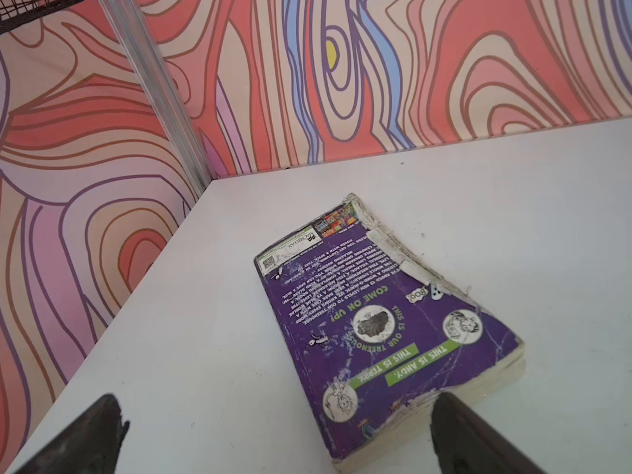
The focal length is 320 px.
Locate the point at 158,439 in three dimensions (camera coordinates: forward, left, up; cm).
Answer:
(23.6, 12.3, -14.6)

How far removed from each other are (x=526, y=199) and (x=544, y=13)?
0.665ft

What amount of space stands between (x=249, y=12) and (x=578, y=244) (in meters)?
0.434

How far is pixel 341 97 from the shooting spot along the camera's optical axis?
0.463m

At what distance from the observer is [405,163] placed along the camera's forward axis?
42.8cm

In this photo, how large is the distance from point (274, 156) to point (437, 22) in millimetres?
279

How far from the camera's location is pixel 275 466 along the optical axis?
208mm

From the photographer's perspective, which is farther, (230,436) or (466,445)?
(230,436)

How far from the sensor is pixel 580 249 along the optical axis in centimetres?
28.2

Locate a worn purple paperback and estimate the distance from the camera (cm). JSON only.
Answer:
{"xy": [386, 337], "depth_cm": 22.9}

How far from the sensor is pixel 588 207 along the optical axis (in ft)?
1.017

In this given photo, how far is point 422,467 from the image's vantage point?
0.195 metres

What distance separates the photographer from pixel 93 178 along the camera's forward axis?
0.377 metres

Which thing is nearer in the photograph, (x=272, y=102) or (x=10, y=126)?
(x=10, y=126)

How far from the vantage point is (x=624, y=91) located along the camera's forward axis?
0.409 m

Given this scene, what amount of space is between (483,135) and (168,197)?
0.475 meters

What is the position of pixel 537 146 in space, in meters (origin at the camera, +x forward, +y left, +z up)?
(0.392, -0.244, 0.096)

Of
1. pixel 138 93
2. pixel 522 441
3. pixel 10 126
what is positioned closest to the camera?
pixel 522 441
